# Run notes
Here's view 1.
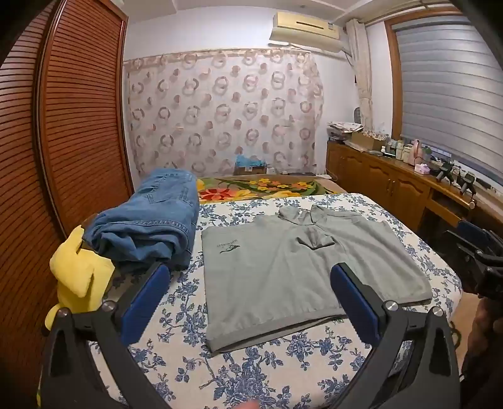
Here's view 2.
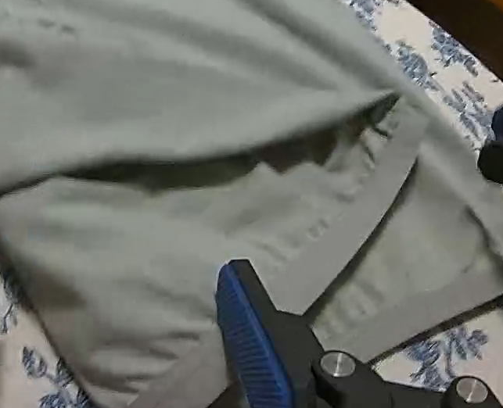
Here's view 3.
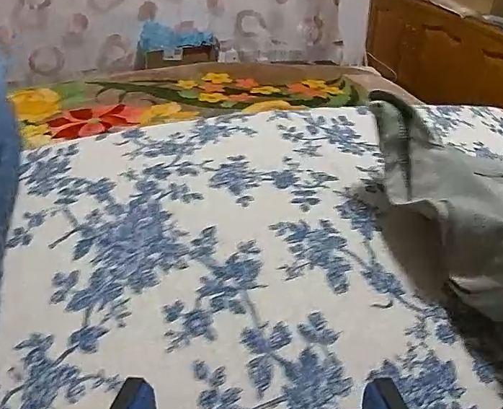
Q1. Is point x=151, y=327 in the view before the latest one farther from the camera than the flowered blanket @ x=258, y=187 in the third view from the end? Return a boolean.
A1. False

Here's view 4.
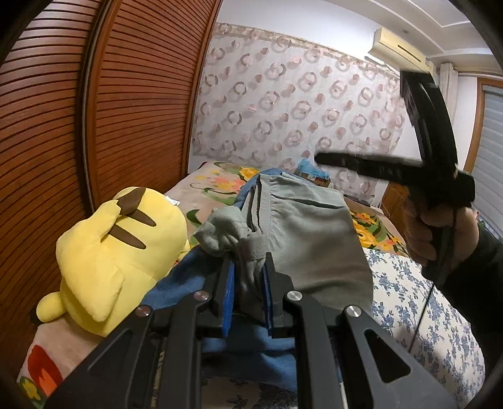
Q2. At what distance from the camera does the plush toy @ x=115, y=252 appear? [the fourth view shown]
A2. 30 cm.

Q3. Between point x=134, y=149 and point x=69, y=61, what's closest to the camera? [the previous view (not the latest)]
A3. Point x=134, y=149.

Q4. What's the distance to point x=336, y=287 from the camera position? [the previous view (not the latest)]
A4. 21 cm.

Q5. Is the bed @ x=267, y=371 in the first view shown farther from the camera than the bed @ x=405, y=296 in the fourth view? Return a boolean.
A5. False

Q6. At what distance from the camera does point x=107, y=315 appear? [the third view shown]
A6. 19 cm.

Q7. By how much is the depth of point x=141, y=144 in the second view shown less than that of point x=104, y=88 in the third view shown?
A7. 107 cm.

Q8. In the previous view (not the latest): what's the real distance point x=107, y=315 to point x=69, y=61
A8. 193 cm.

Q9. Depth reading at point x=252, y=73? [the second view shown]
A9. 21 cm.

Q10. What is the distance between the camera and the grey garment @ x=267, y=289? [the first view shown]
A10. 27 cm.

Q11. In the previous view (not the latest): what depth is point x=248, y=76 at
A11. 133 cm.

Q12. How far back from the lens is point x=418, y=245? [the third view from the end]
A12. 19 cm.

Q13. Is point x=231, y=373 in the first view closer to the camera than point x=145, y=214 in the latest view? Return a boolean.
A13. True

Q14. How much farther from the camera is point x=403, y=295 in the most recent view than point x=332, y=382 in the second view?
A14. 16 cm.

